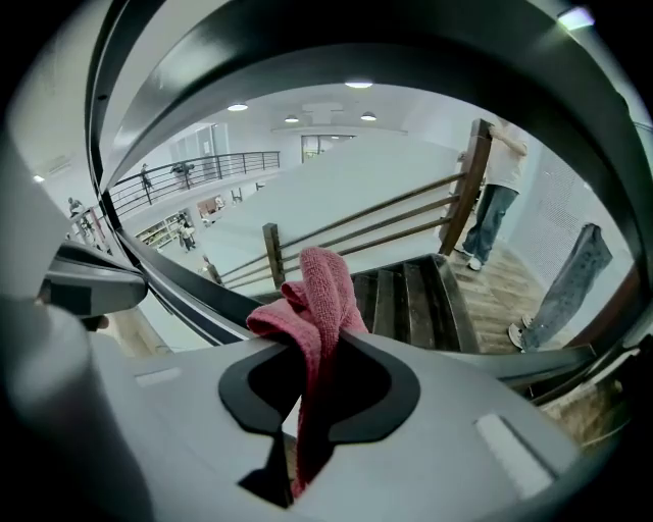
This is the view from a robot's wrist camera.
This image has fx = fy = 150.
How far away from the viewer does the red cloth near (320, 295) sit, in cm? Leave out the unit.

8.5

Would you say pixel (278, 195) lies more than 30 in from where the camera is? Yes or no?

yes

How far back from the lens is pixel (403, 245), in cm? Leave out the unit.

134.4

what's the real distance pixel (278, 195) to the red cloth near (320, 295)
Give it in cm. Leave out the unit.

170.6

